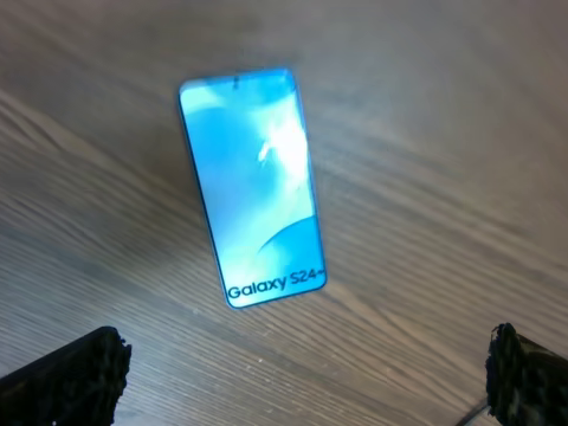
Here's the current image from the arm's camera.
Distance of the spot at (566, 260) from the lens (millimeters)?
328 mm
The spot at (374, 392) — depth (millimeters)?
327 mm
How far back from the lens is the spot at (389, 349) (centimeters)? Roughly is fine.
32 cm
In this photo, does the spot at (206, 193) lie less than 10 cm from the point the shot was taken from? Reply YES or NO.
NO
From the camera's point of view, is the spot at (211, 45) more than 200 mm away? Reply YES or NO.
YES
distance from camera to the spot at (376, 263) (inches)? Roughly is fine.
12 in
